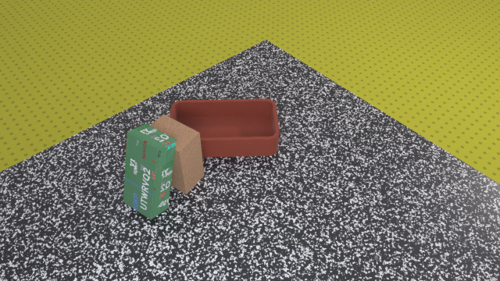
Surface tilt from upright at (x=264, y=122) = 90 deg
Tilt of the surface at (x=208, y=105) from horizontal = 88 deg
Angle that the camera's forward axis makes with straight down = 43 deg
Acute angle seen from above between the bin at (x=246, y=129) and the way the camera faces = 87 deg
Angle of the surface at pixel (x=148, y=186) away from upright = 19 deg
